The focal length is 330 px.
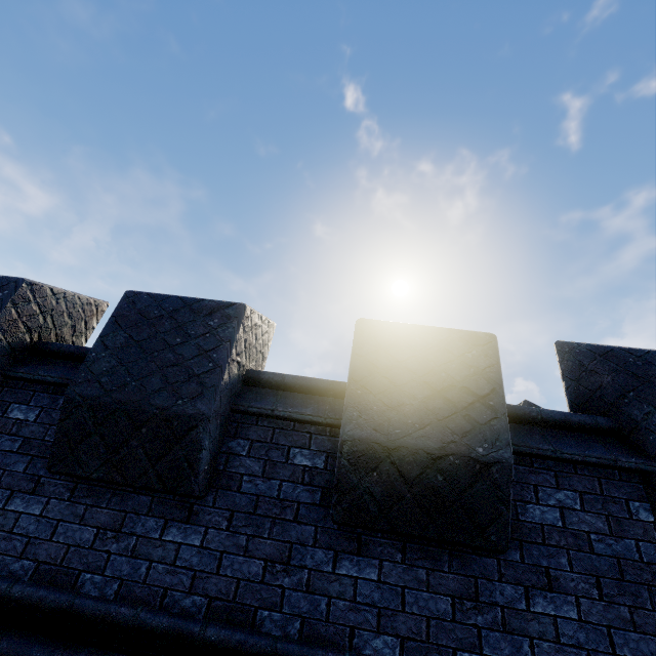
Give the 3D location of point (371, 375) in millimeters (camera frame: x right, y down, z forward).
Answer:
(392, 429, 2953)

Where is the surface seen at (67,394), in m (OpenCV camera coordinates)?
(-2.32, 0.59, 2.92)

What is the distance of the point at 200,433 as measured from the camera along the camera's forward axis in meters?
2.77

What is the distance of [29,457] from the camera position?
10.3 feet

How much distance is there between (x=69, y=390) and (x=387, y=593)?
3.19 m

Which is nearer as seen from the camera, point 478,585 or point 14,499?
point 478,585

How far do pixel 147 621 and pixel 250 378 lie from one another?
80.3 inches

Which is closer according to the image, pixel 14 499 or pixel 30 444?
pixel 14 499

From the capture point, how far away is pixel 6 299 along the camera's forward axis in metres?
3.50

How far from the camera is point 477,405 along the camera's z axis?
110 inches

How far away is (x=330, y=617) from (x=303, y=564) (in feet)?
1.29

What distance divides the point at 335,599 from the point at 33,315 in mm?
4309

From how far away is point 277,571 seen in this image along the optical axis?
264 cm

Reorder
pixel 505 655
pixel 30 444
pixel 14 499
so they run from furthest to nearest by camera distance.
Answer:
pixel 30 444 → pixel 14 499 → pixel 505 655

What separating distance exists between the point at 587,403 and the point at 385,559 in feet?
8.64

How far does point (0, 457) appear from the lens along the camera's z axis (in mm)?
3150

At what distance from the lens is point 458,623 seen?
2.46 meters

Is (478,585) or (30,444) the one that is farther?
(30,444)

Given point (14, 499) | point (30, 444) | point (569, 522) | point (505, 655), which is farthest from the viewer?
point (30, 444)

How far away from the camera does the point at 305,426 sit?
323cm

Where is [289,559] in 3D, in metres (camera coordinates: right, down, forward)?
(-0.31, 1.89, 2.68)

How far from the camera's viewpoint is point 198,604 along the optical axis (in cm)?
255

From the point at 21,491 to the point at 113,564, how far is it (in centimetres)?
117
